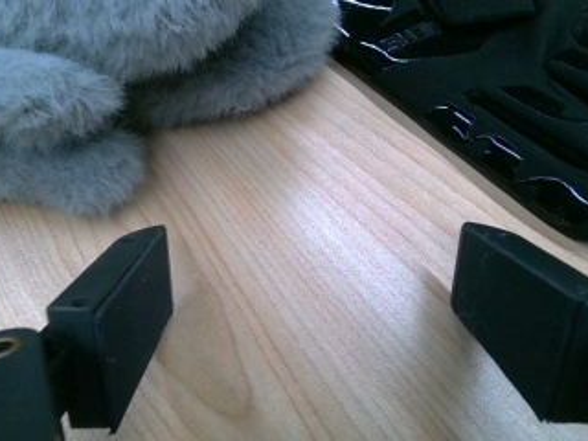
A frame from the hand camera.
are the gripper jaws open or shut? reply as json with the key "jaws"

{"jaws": "open"}

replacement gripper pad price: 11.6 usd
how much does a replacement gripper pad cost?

a replacement gripper pad costs 11.6 usd.

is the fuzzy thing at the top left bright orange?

no, the fuzzy thing at the top left is grey.

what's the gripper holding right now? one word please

nothing

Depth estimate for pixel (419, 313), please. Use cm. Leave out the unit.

10.6

